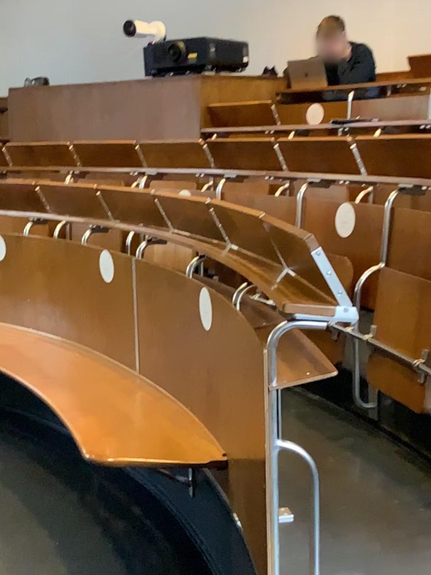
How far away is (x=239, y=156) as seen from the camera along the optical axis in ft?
14.2

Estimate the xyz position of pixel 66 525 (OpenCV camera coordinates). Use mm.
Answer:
(-570, 912, 3164)

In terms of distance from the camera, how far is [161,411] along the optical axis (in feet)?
9.79

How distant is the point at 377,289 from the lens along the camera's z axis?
118 inches

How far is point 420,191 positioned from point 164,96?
218cm

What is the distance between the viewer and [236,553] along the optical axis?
266cm

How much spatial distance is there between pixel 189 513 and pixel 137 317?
2.87ft

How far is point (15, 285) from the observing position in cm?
441

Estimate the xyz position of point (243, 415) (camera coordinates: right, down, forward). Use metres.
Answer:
(0.08, 0.37, 2.38)

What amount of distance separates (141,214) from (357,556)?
180cm

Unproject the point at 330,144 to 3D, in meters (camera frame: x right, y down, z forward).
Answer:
(0.51, -0.64, 3.76)

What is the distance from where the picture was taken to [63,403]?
3.08 m

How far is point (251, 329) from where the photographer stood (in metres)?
2.22

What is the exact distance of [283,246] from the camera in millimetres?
2522

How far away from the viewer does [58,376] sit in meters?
3.40
